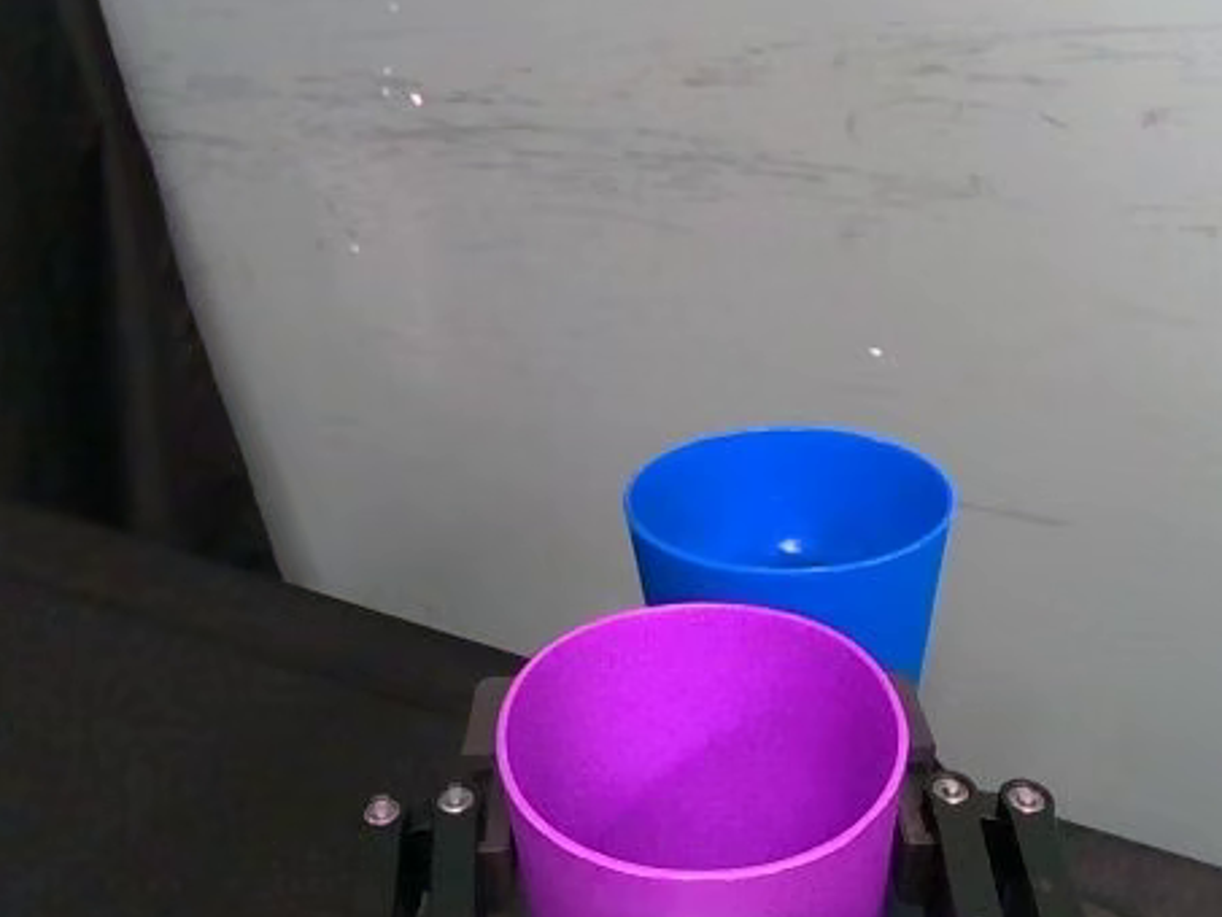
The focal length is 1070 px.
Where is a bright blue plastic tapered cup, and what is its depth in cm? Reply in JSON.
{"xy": [791, 529], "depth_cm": 23.9}
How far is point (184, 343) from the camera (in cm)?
88.1
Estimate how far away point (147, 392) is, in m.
0.884
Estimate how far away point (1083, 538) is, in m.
0.592
